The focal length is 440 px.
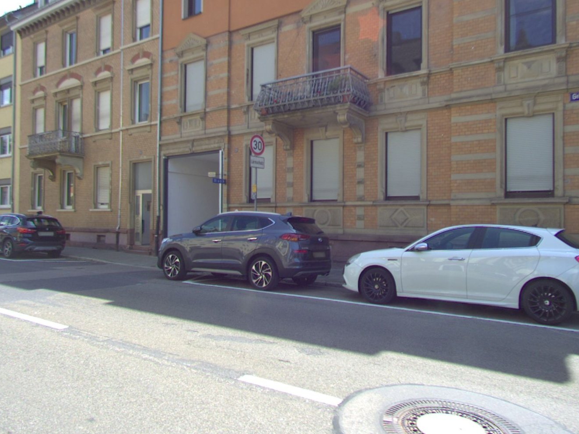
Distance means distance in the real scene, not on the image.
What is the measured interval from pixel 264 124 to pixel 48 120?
531 inches

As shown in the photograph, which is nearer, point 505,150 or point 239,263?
point 239,263

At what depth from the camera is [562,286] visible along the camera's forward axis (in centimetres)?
625

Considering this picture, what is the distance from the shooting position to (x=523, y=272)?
253 inches

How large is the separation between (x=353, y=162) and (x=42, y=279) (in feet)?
26.8

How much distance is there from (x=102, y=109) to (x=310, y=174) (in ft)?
37.1

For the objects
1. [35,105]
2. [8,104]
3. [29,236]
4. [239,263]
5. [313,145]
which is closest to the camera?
[239,263]

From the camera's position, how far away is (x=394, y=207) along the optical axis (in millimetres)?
11502

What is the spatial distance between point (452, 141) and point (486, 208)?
180 centimetres

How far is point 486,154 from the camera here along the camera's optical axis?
33.5ft

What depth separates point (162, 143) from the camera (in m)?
16.5

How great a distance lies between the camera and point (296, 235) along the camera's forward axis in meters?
8.85

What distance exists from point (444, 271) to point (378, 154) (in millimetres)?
5360

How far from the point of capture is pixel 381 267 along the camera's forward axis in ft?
25.0

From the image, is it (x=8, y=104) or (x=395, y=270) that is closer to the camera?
(x=395, y=270)

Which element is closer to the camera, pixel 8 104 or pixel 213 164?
pixel 213 164

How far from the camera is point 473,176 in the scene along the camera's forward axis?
10.3 metres

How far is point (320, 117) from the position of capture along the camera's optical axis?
40.2ft

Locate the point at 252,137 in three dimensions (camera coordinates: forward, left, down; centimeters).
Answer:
(1428, 121, -255)

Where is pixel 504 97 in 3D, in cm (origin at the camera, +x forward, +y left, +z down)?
(993, -497, -268)

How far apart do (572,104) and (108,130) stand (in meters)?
16.6

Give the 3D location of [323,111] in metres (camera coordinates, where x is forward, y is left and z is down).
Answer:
(11.62, -0.92, -2.76)

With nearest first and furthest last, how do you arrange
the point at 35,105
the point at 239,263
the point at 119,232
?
1. the point at 239,263
2. the point at 119,232
3. the point at 35,105
